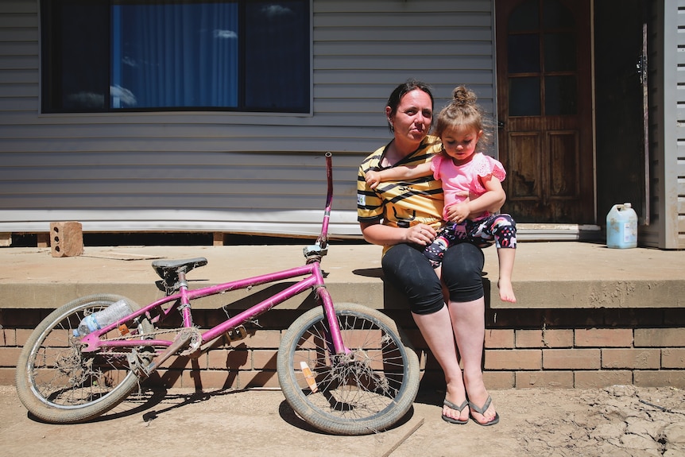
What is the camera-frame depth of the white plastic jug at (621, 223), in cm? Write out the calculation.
Edges: (622, 203), (622, 249)
True size across the line of sight ≈ 37.2 cm
Size in pixels = 249 - 203 = 46 px
Focal length ≈ 550 px
Distance = focal length · true size / size in pixels = 550 · 37.2 / 46 = 444.8 cm
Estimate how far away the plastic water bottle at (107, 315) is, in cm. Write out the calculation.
Edges: (73, 333), (130, 304)
True size across the line of sight ≈ 31.1 cm
Size in pixels = √((130 - 73)² + (333 - 304)²) = 64 px
Distance = focal length · true size / size in pixels = 550 · 31.1 / 64 = 267.3 cm
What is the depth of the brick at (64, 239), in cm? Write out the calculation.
Edges: (67, 221), (67, 257)
True size across the line of sight ≈ 29.1 cm
Size in pixels = 257 - 221 = 36 px
Distance = focal length · true size / size in pixels = 550 · 29.1 / 36 = 444.6 cm
